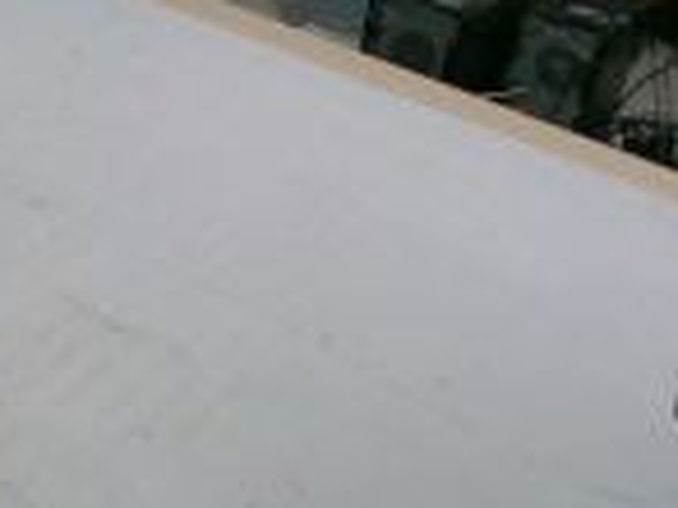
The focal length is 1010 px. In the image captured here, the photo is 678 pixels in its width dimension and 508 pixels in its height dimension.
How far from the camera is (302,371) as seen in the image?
303 mm

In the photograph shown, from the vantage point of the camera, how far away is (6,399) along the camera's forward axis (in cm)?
26.4

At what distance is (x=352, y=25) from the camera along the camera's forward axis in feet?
8.54

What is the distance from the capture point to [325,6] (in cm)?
269.6

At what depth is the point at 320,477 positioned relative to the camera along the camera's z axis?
0.27 meters

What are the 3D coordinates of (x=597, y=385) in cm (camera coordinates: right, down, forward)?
(7.9, 4.1, 32.9)

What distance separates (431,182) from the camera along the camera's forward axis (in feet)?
1.40

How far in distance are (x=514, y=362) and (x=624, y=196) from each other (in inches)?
5.86

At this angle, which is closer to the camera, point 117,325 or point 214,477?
point 214,477

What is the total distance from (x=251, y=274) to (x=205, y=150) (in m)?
0.09

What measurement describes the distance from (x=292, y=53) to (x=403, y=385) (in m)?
0.30

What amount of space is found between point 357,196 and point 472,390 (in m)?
0.12

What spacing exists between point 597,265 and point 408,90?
18.7 centimetres

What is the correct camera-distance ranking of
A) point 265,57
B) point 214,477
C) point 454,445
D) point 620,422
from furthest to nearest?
point 265,57, point 620,422, point 454,445, point 214,477

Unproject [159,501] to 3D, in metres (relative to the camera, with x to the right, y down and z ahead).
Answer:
(-0.045, 0.061, 0.248)

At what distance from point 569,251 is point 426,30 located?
132.2cm

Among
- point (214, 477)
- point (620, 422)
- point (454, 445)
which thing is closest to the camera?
point (214, 477)

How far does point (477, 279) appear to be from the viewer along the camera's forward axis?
0.37m

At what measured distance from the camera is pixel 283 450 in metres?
0.27

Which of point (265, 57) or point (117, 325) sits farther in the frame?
point (265, 57)

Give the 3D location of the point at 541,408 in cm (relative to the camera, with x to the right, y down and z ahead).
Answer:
(5.9, 4.6, 31.4)

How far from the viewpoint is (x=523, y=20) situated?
1788mm

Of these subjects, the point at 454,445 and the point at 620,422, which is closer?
the point at 454,445
